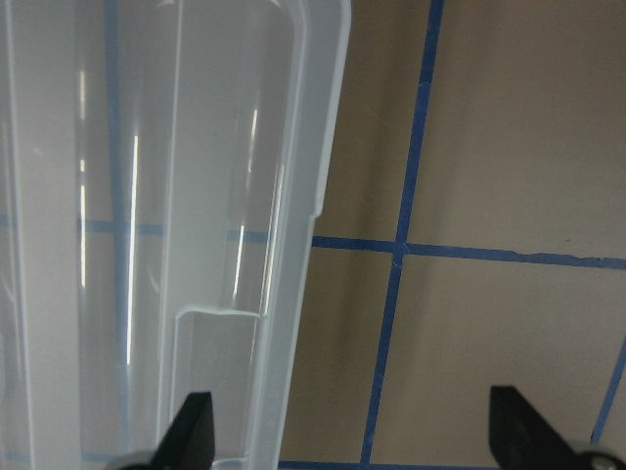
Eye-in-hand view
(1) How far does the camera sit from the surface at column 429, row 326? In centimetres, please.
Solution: 42.3 centimetres
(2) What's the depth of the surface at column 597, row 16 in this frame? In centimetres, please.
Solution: 34.8 centimetres
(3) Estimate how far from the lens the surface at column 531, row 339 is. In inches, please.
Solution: 17.0 inches
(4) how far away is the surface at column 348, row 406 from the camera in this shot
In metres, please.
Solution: 0.446 metres
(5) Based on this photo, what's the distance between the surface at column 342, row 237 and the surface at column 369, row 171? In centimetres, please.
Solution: 6.0 centimetres
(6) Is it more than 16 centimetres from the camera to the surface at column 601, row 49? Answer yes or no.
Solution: yes
